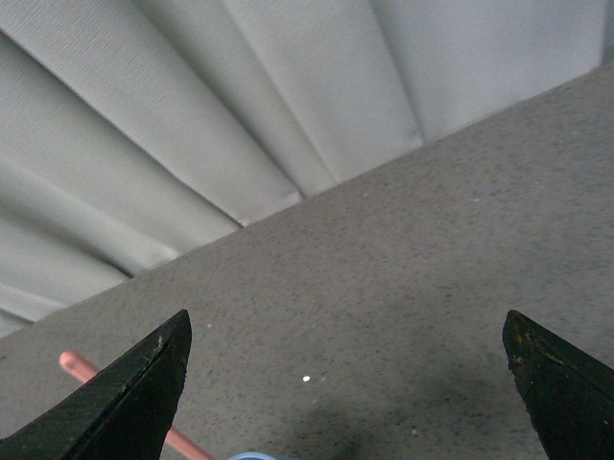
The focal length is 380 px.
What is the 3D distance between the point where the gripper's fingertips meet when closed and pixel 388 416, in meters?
0.224

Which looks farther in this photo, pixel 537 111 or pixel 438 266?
pixel 537 111

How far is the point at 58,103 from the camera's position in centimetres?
28.9

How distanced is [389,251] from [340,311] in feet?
0.232

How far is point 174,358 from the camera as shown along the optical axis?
0.088 meters

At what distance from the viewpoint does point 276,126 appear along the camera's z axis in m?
0.359

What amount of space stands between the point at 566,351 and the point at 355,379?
24.8 cm

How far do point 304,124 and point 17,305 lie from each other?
0.478 meters

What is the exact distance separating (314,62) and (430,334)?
22.8 centimetres

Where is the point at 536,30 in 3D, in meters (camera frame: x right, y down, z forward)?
(0.184, -0.164, 0.303)

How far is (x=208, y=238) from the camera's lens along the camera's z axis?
1.501 feet

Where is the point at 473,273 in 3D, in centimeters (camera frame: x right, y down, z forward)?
(13.3, 3.1, 30.5)

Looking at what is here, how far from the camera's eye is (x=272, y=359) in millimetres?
353

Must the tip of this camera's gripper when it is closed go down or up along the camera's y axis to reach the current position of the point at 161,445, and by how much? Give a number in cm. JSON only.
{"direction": "down", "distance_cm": 2.5}

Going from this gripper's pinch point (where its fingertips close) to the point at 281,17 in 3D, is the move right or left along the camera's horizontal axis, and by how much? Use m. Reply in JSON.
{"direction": "left", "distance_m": 0.025}

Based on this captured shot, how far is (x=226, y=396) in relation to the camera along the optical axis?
35.8cm

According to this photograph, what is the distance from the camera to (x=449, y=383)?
27.7cm

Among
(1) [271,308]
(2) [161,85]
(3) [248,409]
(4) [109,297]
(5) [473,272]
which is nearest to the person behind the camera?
(2) [161,85]

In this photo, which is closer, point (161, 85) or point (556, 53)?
point (161, 85)

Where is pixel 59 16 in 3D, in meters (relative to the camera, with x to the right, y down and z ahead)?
(-0.150, -0.132, 0.229)

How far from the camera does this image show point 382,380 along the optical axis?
0.300m

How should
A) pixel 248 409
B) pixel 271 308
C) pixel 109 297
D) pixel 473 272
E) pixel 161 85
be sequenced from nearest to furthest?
pixel 161 85, pixel 473 272, pixel 248 409, pixel 271 308, pixel 109 297

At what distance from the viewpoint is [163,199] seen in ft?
1.275

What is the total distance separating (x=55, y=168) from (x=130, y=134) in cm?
8.9

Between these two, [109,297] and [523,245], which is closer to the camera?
[523,245]

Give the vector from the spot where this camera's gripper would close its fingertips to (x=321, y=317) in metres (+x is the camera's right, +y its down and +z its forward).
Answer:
(0.005, 0.054, 0.250)

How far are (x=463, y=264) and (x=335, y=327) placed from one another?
0.122m
